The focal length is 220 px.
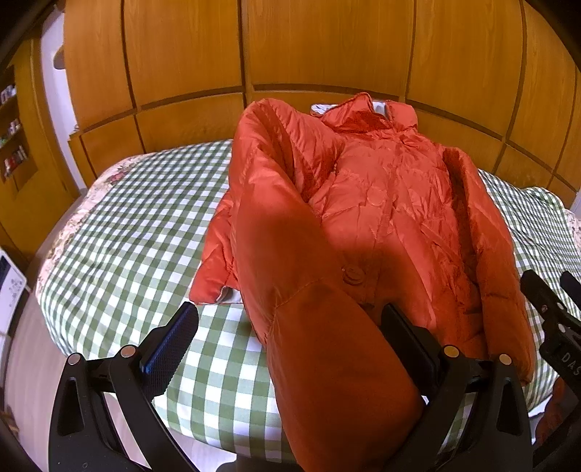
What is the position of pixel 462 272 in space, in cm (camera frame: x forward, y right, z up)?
(23.9, 23.0, -4.0)

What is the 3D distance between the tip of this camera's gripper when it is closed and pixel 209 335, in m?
0.121

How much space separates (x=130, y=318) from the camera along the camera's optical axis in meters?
0.198

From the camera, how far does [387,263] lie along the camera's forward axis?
0.600 ft

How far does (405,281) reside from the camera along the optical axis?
16.8 cm

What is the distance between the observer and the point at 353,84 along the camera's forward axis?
432 millimetres

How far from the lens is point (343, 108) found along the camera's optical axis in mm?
436

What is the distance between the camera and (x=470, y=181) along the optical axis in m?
0.288

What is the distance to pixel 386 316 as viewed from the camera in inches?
3.86

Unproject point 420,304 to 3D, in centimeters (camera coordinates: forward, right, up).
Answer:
(15.5, 10.3, -5.0)

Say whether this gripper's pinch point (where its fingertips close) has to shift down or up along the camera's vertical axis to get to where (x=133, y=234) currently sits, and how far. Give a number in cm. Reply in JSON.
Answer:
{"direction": "up", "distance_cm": 4.7}

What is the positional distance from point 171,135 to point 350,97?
1.723 feet

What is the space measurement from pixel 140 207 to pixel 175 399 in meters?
0.328

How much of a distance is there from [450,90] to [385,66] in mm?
193

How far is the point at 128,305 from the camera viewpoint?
20.8 cm

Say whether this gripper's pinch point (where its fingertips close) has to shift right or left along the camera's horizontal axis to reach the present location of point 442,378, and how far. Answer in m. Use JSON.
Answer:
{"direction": "right", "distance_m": 0.050}

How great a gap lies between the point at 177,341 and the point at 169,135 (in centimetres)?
68.6

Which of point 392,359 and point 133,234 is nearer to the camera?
point 392,359

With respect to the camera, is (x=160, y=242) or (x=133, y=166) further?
(x=133, y=166)

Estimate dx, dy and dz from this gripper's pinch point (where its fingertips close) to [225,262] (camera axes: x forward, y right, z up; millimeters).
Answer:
(107, -74, 13)

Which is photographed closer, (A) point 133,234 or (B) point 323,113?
(A) point 133,234

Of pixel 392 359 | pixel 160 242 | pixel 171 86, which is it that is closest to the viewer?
pixel 392 359

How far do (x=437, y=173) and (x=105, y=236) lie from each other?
1.999 feet

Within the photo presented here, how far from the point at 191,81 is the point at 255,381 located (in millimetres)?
652

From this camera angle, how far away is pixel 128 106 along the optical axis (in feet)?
1.499

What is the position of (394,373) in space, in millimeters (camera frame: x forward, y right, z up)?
(65, 36, -47)

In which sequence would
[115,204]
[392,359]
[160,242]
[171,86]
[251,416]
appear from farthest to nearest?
1. [171,86]
2. [115,204]
3. [160,242]
4. [251,416]
5. [392,359]
